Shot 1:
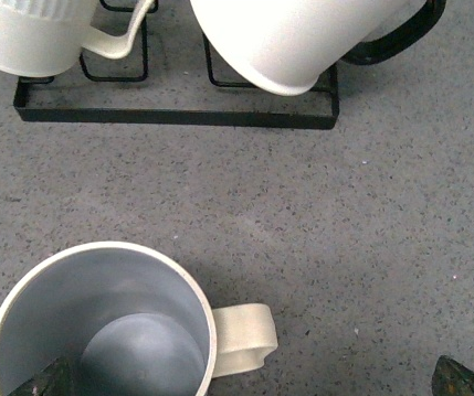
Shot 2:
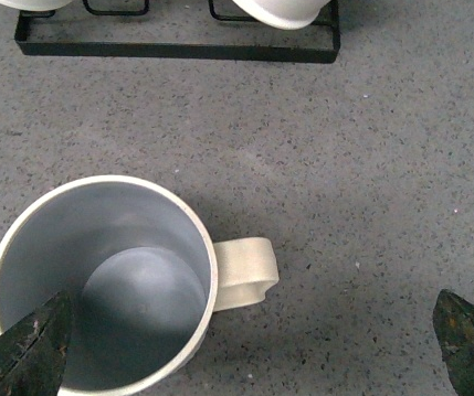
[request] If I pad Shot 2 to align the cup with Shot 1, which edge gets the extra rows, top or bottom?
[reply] top
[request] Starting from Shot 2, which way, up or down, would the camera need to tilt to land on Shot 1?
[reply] up
